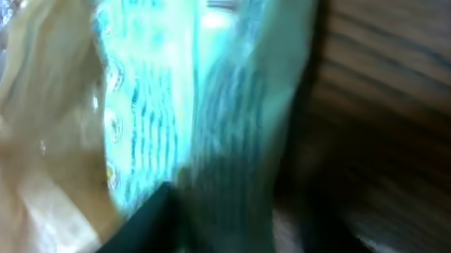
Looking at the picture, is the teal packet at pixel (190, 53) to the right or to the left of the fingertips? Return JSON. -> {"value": "left"}
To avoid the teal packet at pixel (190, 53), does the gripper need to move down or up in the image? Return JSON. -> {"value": "down"}
